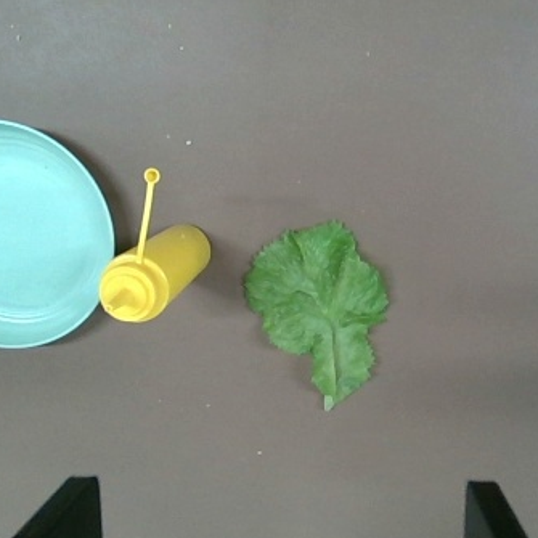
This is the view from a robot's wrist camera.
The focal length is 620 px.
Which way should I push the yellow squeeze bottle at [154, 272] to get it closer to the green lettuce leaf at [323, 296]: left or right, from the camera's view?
right
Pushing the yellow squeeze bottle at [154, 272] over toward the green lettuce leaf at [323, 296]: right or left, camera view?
right
